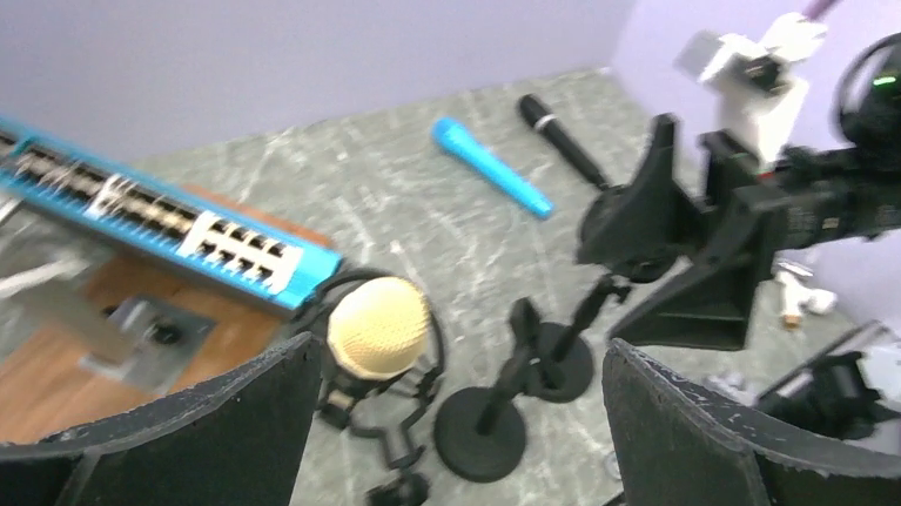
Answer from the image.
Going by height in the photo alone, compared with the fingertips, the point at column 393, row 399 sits lower.
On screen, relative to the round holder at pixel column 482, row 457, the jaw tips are higher.
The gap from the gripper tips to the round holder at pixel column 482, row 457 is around 45 centimeters.
